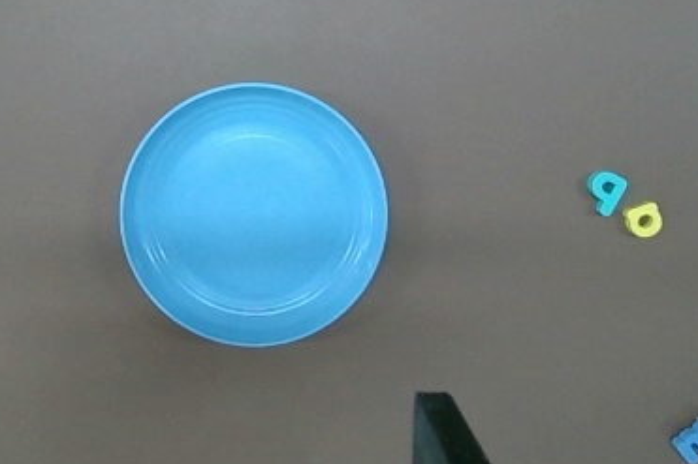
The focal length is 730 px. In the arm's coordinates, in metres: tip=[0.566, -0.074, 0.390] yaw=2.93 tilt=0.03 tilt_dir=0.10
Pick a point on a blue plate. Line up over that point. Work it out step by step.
Blue plate: pixel (254, 196)
Spot straight below the gripper: (248, 165)
Error right in the picture ≈ 0.004 m
Error up in the picture ≈ -0.024 m
Picture right, in the arm's axes = (cos(yaw), sin(yaw)) = (cos(2.93), sin(2.93)) = (-0.978, 0.210)
Picture up, in the arm's axes = (-sin(yaw), cos(yaw)) = (-0.210, -0.978)
Move = error right · picture right + error up · picture up = 0.004 · (-0.978, 0.210) + (-0.024) · (-0.210, -0.978) = (0.001, 0.024) m
Goal = tip + move = (0.566, -0.074) + (0.001, 0.024) = (0.567, -0.050) m
Length of the move = √(0.001² + 0.024²) = 0.024 m
Already lined up (within 0.02 m)? 0.024 ≥ 0.02, so no
